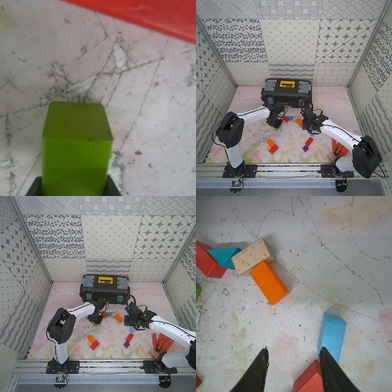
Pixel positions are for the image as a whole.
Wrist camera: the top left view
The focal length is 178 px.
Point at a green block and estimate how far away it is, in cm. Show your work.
Pixel: (75, 145)
Edge pixels: (42, 167), (107, 171)
Span in the image = √((107 − 42)² + (171 − 167)²) = 65 px
Real span ≈ 2.9 cm
Distance = focal length × real span ÷ span in the image = 178 × 2.9 ÷ 65 = 7.9 cm
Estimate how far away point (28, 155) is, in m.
0.112
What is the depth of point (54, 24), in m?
0.083
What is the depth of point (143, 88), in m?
0.096
